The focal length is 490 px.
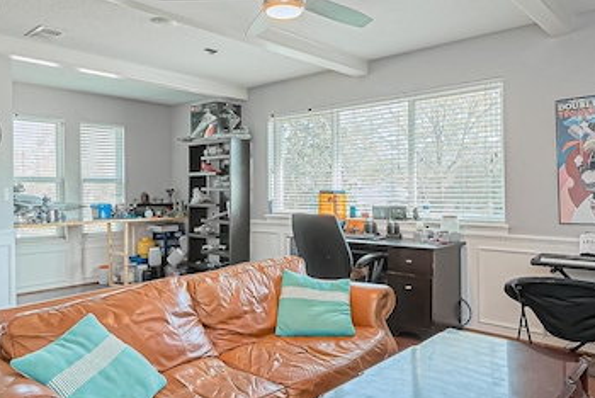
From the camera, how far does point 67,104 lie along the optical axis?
6.17m

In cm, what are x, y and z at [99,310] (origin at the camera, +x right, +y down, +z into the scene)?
(-93, 52, 221)

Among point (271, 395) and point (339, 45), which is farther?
point (339, 45)

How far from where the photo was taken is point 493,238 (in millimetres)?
4389

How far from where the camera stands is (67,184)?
6210 millimetres

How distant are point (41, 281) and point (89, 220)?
37.6 inches

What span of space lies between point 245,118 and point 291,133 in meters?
0.81

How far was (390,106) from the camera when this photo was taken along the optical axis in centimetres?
505

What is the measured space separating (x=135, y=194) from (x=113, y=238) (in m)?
0.73

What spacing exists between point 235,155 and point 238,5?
107 inches

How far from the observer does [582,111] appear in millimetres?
3939

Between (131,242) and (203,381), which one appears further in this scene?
(131,242)

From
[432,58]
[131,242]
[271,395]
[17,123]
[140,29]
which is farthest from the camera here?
[131,242]

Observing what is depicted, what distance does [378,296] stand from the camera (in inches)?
124

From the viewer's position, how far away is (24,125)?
228 inches

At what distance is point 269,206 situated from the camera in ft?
20.0

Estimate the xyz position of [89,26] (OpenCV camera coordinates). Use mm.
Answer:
(-1710, -1413, 3824)

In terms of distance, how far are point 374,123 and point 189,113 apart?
10.4 feet

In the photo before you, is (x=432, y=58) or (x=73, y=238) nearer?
(x=432, y=58)

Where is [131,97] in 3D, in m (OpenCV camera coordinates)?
(-2.39, -1.45, 6.77)

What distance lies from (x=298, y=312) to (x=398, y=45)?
2825 mm

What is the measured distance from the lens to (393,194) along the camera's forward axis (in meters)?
5.05

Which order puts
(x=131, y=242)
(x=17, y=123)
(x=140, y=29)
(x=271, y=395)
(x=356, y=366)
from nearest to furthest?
(x=271, y=395) < (x=356, y=366) < (x=140, y=29) < (x=17, y=123) < (x=131, y=242)
